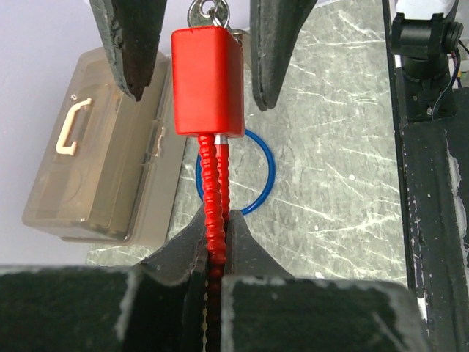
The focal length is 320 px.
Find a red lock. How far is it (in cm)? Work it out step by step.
Location: (208, 61)
Edge pixels: (206, 26), (209, 133)
Apparent size = √((209 - 206)² + (133 - 26)²) = 107 px
Actual size ≈ 3.0 cm
Distance = focal length · actual size / apparent size = 320 · 3.0 / 107 = 9.0 cm
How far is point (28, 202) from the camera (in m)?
0.60
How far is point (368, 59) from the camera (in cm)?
61.4
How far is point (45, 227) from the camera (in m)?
0.59
